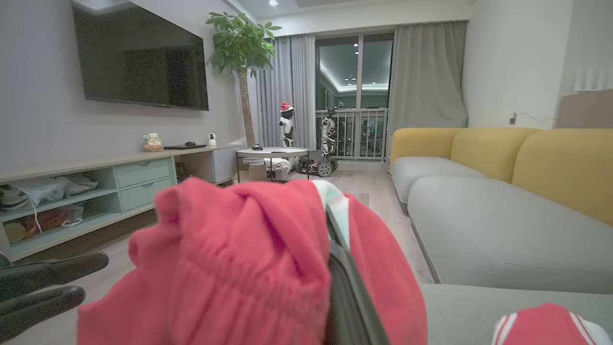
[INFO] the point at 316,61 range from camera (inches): 163.4
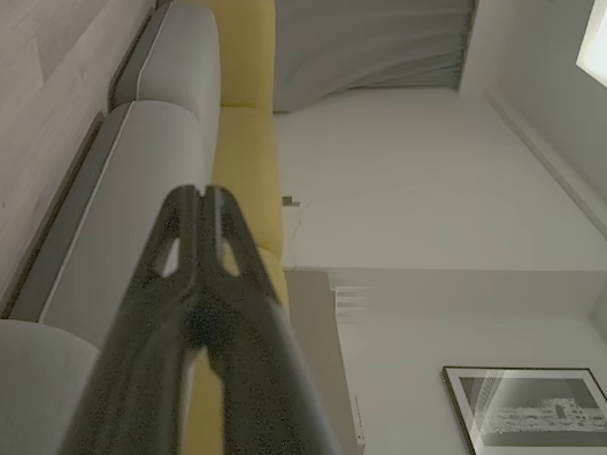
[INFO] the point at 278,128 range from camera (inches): 145.7
